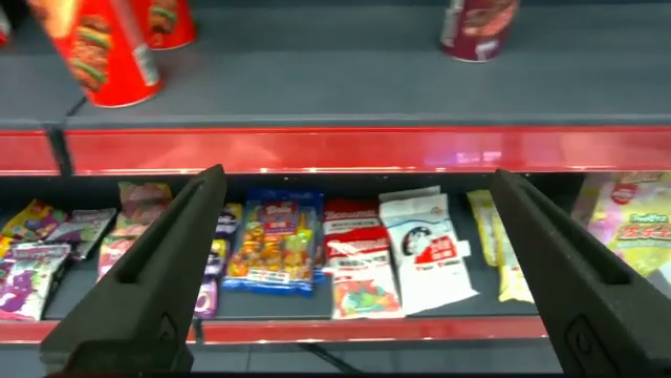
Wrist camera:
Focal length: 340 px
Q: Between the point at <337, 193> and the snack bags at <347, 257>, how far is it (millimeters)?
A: About 185mm, straight-line.
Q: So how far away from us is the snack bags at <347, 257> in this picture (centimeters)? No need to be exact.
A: That's 64cm.
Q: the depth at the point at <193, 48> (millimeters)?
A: I'd say 399mm.
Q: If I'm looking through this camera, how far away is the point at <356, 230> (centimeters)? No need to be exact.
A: About 68cm.
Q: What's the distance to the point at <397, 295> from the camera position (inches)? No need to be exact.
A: Estimated at 24in.
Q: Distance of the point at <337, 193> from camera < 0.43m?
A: No
